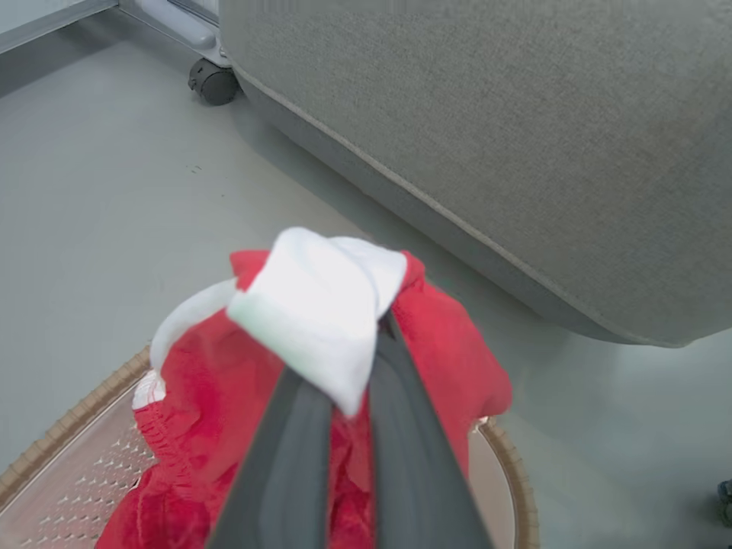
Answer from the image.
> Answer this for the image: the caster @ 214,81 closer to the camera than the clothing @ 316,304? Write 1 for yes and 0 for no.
0
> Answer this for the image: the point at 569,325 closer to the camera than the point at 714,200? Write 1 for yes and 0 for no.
0
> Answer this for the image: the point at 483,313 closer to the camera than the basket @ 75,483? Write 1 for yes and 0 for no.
0
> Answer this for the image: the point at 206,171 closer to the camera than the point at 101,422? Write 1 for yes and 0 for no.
0
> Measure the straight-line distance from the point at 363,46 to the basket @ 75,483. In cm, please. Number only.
34.5
